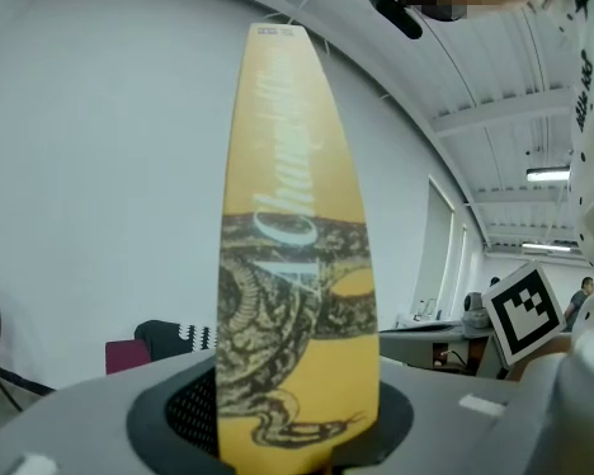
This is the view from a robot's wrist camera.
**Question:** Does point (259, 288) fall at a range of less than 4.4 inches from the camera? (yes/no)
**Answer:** yes

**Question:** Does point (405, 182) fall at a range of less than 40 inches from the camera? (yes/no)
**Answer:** no

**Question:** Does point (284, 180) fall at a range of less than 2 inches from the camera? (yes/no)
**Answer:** no

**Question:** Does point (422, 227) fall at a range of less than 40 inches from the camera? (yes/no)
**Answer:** no

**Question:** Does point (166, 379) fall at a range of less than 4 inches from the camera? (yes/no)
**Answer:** yes

